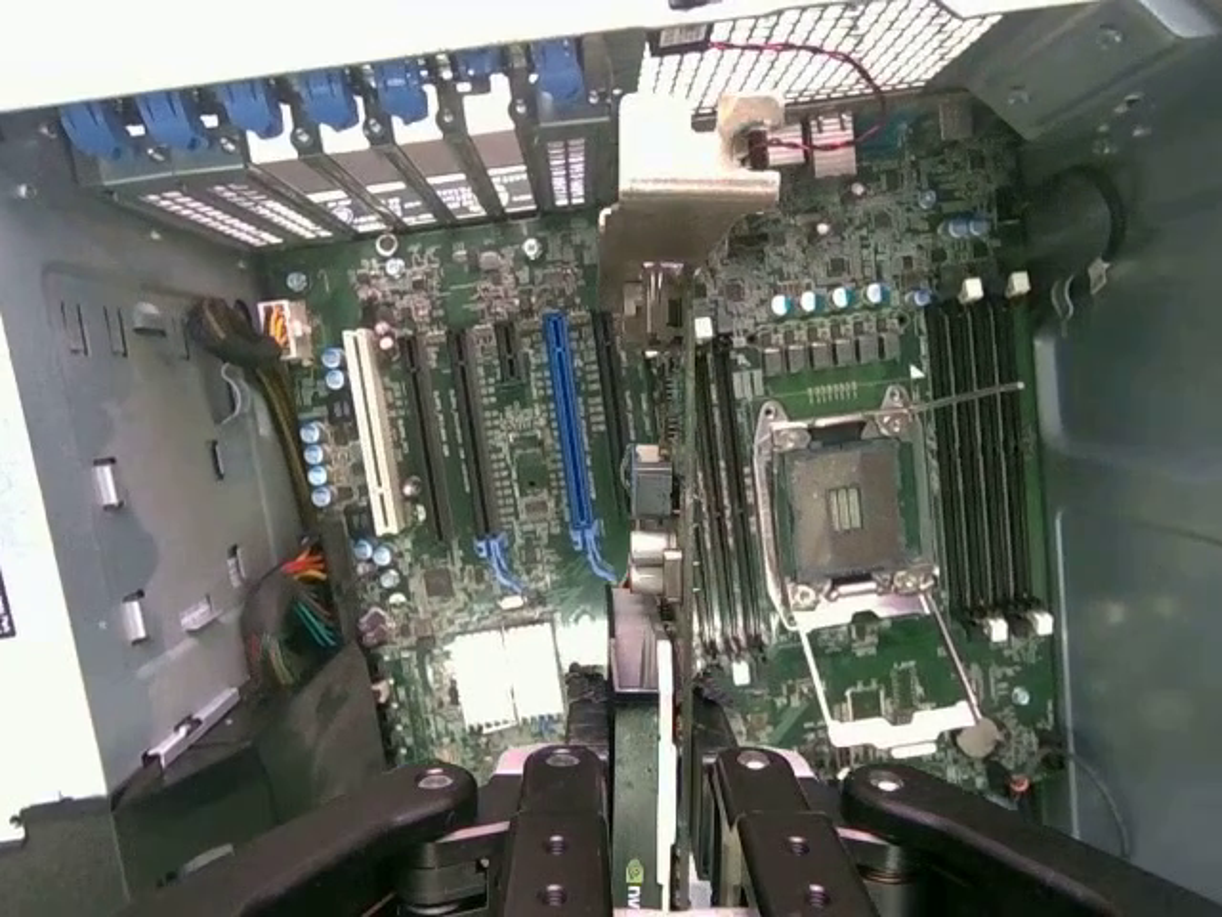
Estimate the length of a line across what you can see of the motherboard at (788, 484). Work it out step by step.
Real size ≈ 30.4 cm
Opposite edges: (355, 574), (1034, 434)
Size in the image = √((1034 - 355)² + (574 - 434)²) = 693 px
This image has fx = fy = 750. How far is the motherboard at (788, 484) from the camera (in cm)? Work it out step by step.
Distance = focal length × real size / size in the image = 750 × 30.4 / 693 = 32.9 cm
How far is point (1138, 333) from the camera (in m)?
0.265
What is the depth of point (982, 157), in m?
0.320
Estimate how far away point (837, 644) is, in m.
0.341
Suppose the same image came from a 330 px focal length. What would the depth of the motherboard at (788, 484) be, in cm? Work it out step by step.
Distance = focal length × real size / size in the image = 330 × 30.4 / 693 = 14.5 cm
